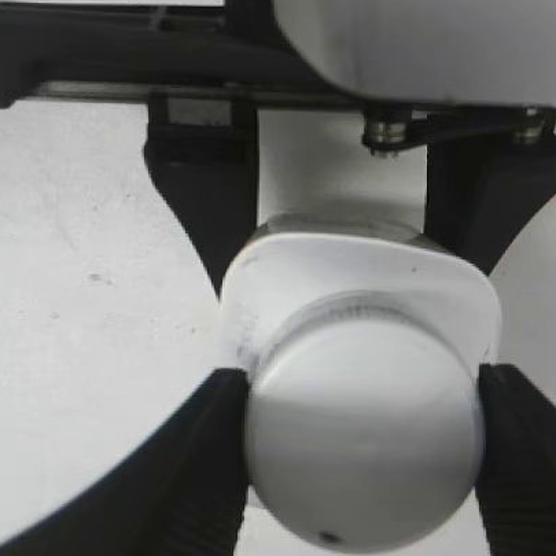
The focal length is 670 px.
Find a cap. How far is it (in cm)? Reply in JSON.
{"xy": [360, 444], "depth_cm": 9.9}
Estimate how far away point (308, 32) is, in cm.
7.2
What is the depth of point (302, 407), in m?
0.099
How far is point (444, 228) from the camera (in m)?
0.173
